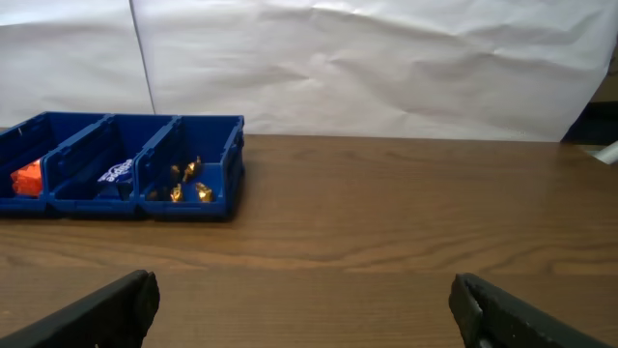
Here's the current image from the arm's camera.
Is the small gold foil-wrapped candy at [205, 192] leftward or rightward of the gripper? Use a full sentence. The lateral correction needed for the small gold foil-wrapped candy at [205, 192] is to the left.
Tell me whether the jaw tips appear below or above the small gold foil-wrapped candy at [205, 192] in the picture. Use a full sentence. In the picture, the jaw tips are below the small gold foil-wrapped candy at [205, 192].
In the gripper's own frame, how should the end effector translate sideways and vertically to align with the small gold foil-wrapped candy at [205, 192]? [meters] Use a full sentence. Aligning the claw with the small gold foil-wrapped candy at [205, 192] in the gripper frame takes 0.14 metres to the left and 0.14 metres down.
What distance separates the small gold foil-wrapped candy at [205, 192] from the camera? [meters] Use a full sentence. The camera is separated from the small gold foil-wrapped candy at [205, 192] by 0.41 metres.
